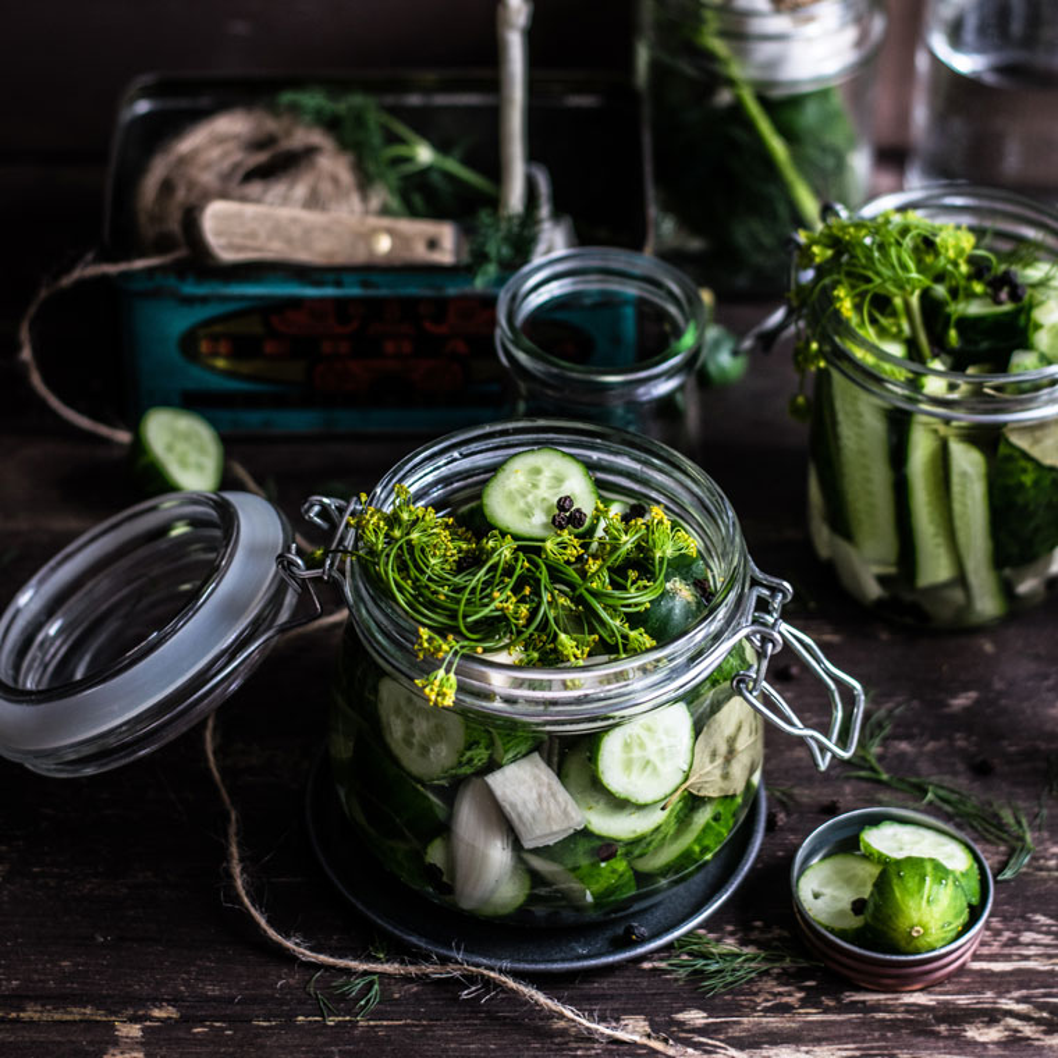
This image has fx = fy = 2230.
Quick one: how much further out is the vintage tin box at (357, 308) than the dark metal plate at (507, 937) in cm?
About 13.1 centimeters.
Which lies at a shorter distance from the camera: the dill sprig at (517, 583) or the point at (806, 209)?
The dill sprig at (517, 583).
How far are the glass jar with cucumbers at (554, 670) and the dark metal plate at (507, 937) from each other in cm?
About 10.1 centimeters.
Is the glass jar with cucumbers at (554, 670) more in the foreground than the ball of twine at (242, 171)? Answer yes or no.
Yes.
Along the viewing direction, how far away is the point at (940, 340) in cm?
About 66.2 centimeters.
